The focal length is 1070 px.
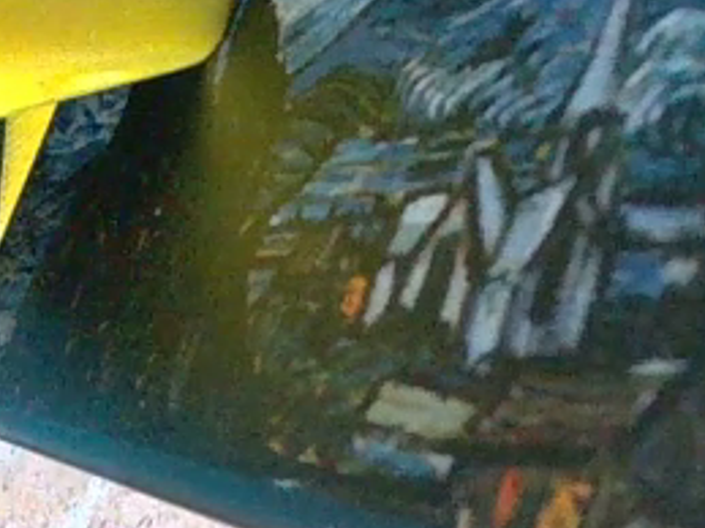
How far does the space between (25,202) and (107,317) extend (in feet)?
0.141

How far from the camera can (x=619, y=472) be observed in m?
0.042

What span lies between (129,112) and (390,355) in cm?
6.3

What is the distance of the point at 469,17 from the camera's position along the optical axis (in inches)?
2.59

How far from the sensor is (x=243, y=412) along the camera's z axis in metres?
0.069

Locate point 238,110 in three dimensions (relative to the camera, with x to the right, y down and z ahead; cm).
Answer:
(-0.9, -1.2, 9.0)

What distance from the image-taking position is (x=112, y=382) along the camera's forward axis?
8.9cm

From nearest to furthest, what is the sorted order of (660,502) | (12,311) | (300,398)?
(660,502), (300,398), (12,311)

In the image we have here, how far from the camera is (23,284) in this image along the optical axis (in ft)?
0.396

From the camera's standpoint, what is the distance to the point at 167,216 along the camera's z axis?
0.093 meters

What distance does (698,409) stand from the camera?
4.0 cm

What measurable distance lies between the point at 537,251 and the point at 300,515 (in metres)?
0.021

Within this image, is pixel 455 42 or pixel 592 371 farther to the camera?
pixel 455 42

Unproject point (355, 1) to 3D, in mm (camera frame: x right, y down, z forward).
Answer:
(0, -19, 80)

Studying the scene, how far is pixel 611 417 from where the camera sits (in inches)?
1.72

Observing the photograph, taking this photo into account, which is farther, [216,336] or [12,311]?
[12,311]

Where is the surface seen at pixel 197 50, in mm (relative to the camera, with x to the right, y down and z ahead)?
(-14, -19, 101)

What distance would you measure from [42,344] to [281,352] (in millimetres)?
48

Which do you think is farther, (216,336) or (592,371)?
(216,336)

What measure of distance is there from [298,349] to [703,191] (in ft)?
0.098

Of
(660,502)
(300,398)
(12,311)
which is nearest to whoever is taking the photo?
(660,502)

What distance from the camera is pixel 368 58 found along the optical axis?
0.074 m
